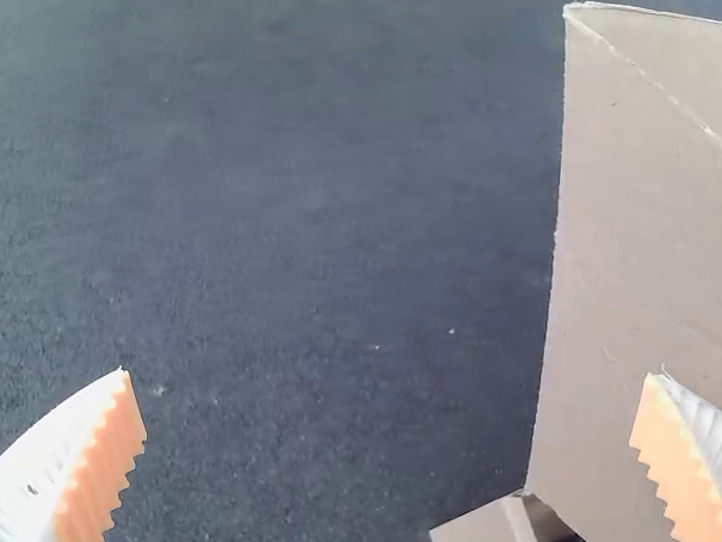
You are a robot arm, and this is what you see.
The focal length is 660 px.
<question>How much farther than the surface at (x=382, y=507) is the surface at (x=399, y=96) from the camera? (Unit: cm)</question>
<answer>Around 11.3 cm.</answer>
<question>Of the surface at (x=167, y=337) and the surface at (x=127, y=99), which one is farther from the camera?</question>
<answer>The surface at (x=127, y=99).</answer>
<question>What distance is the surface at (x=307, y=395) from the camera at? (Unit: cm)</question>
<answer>Around 26.8 cm.</answer>
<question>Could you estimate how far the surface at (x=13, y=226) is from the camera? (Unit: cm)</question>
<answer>Around 28.3 cm.</answer>
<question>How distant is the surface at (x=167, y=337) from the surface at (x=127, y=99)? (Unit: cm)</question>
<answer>Around 14.6 cm.</answer>
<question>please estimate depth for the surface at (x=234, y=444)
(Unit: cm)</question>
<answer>Around 25.2 cm.</answer>
